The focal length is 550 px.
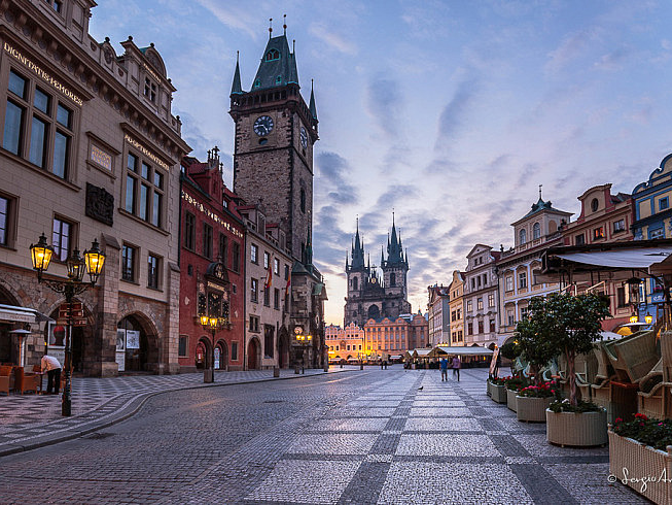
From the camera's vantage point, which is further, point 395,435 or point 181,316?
point 181,316

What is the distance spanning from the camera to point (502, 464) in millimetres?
7002

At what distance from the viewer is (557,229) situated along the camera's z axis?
4786 centimetres

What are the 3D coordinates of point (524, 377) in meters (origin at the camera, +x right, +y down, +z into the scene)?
(4.98, 3.31, 14.46)

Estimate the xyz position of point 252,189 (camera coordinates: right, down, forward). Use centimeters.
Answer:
(-950, -721, 6224)

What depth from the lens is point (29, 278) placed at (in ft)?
66.6

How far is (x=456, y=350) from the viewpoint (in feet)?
168

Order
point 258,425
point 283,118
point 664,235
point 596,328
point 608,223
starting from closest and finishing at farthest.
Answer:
point 596,328 < point 258,425 < point 664,235 < point 608,223 < point 283,118

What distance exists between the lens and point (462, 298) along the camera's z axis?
7033 centimetres

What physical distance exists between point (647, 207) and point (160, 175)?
29463mm

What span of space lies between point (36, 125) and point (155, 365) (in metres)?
13.8

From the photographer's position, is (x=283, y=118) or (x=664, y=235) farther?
(x=283, y=118)

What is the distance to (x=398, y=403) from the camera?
53.1 feet

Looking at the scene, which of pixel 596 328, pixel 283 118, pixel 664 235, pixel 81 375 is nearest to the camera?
pixel 596 328

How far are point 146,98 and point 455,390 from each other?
2233 centimetres

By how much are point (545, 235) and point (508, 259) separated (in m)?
7.16

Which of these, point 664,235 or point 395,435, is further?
point 664,235

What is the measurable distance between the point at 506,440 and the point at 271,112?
58.4 metres

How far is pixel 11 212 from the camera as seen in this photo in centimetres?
2000

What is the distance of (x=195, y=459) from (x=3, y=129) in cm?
1708

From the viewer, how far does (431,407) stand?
14.9 m

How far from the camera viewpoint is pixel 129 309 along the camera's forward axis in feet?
88.7

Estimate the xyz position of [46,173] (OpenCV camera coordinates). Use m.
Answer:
(-11.35, -3.09, 21.44)
